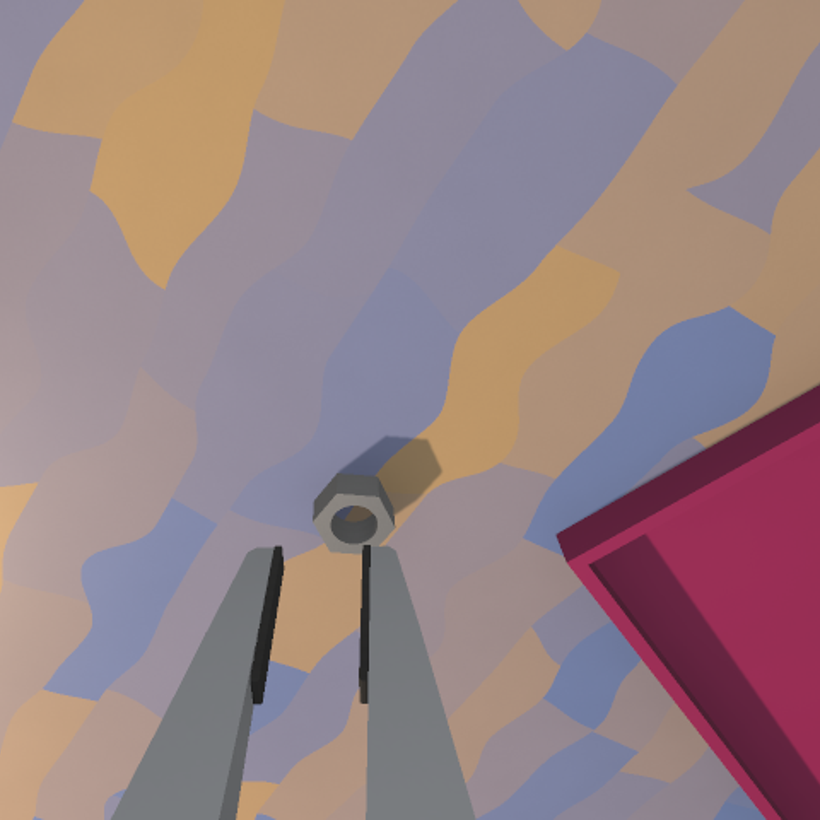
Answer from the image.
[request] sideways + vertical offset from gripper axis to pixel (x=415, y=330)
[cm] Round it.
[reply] 2 centimetres right, then 0 centimetres up
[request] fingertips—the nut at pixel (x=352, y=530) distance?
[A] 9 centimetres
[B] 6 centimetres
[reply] [A]
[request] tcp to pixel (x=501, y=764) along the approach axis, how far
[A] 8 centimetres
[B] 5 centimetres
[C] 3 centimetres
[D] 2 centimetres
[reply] [A]
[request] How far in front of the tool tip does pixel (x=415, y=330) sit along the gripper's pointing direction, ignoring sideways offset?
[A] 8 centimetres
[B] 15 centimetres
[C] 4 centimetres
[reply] [A]
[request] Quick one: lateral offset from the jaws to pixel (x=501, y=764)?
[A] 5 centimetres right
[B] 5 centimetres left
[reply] [A]
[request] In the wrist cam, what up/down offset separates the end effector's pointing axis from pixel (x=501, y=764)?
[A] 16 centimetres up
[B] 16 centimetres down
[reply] [B]
